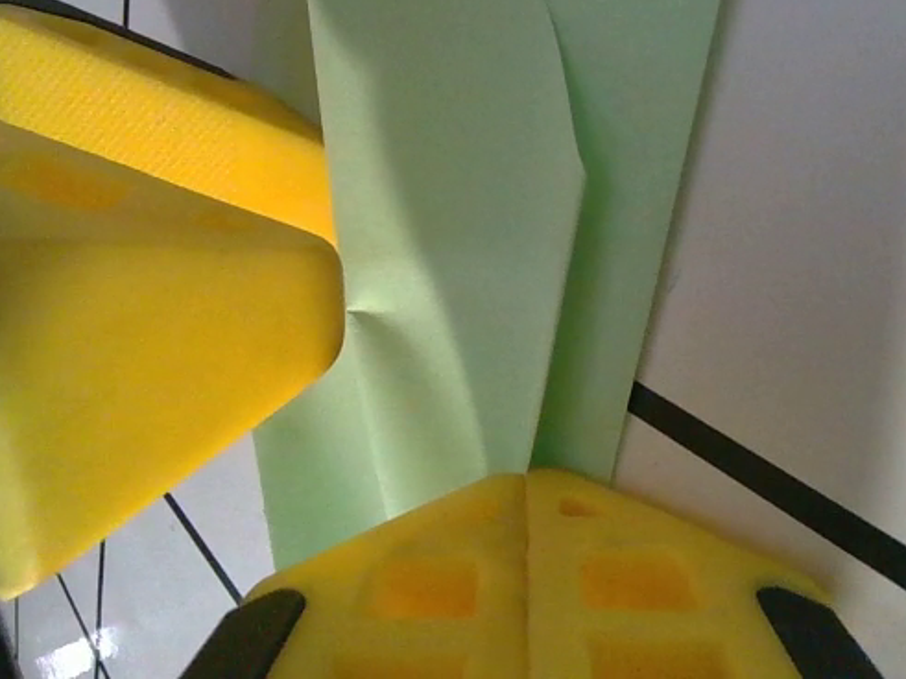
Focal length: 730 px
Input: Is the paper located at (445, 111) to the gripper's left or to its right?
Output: left
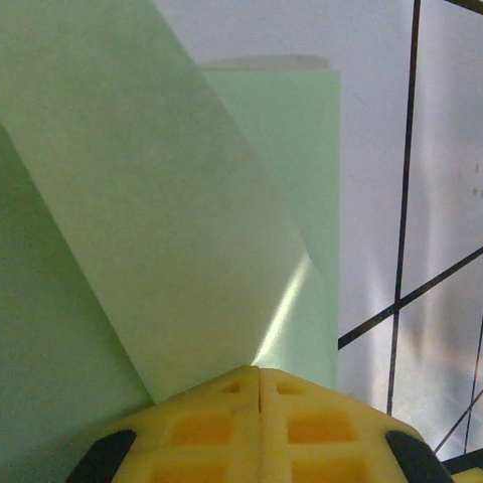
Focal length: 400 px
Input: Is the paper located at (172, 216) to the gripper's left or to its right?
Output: left
